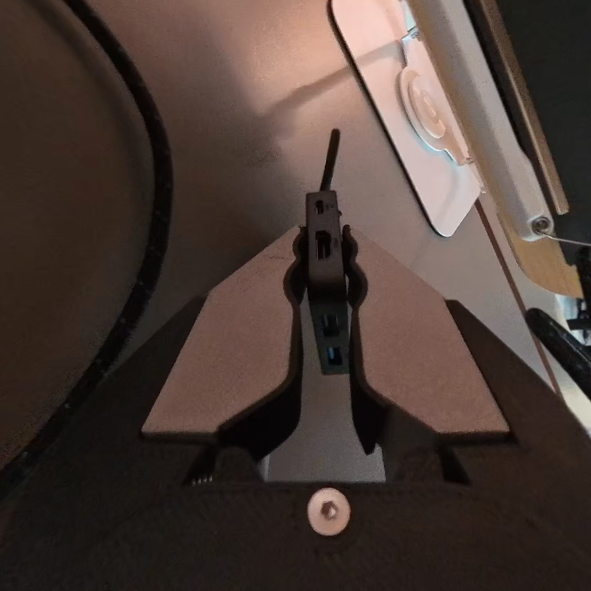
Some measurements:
Input: How far off is point (217, 20) from point (257, 343) in centimeters?
Output: 19.3 centimetres
Input: How far apart, point to point, are point (44, 196) and point (137, 206) in centimeters?
Output: 2.9 centimetres
Input: how about point (200, 459), is it farther than 9 centimetres from the camera
Output: No
Input: What's the depth to point (52, 434) in centimeters?
Output: 11.5 centimetres
Input: Please report the distance between the lens and point (217, 20). (Unit: centimeters)
Output: 18.7 centimetres
Input: Find the depth of point (44, 196). (Unit: centimeters)
Output: 12.7 centimetres
